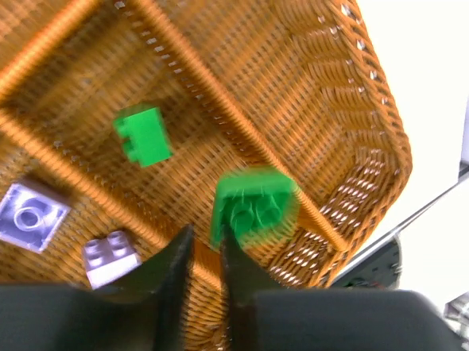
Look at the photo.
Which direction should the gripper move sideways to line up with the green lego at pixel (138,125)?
Left.
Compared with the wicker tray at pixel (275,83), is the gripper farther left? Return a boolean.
True
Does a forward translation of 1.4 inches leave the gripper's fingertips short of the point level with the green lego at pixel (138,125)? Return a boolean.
True
